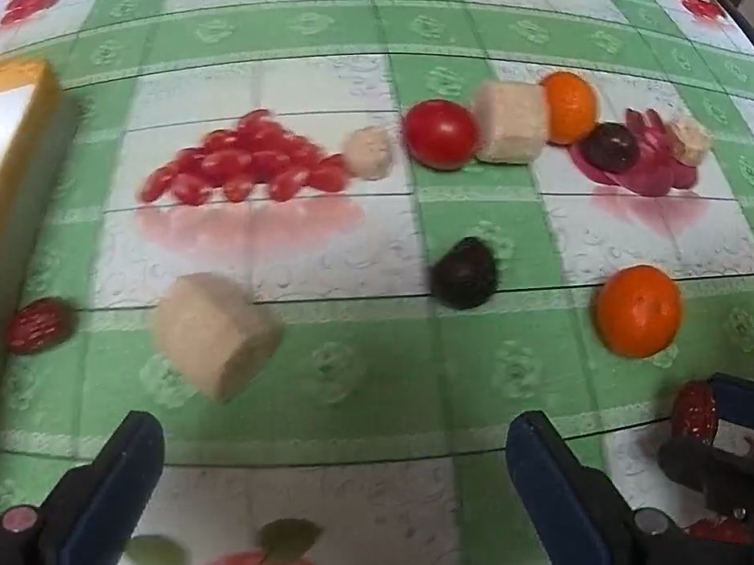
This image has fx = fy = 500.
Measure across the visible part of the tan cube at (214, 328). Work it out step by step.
True span ≈ 3.4 cm
Opposite edges: (180, 373), (244, 291)
Span in pixels = sqrt((244 - 180)^2 + (373 - 291)^2) = 104 px
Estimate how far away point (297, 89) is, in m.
0.233
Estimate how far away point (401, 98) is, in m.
0.230
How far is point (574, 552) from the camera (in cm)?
7.1
